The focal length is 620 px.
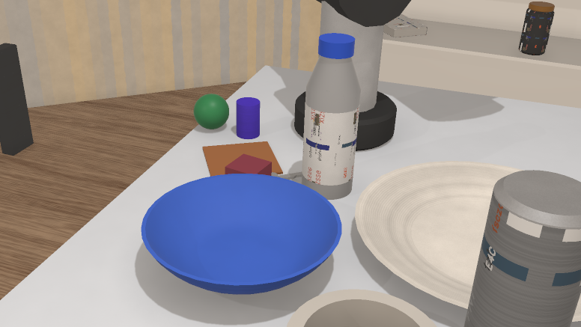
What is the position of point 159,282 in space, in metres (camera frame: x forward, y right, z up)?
(0.448, -0.095, -0.086)

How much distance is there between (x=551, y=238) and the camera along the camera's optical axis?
0.297 meters

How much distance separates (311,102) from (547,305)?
10.55 inches

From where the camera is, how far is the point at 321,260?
42.1 centimetres

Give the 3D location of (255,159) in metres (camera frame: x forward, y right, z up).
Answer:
(0.558, -0.031, 0.003)

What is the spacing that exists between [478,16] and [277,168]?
1.634m

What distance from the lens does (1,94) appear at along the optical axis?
229.2 centimetres

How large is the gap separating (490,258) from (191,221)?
9.87 inches

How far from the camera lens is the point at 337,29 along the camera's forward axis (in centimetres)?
61.1

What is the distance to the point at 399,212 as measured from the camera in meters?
0.528

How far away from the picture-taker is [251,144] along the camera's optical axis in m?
0.648

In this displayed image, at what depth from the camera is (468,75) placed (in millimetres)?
2128

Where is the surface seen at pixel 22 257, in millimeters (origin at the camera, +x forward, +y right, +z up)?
(1847, -807, -284)

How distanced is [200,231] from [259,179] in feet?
0.219

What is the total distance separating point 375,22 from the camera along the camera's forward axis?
592 millimetres

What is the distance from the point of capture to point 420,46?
1.853 metres

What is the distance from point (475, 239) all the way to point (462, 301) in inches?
3.93

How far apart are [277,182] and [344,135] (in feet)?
0.231
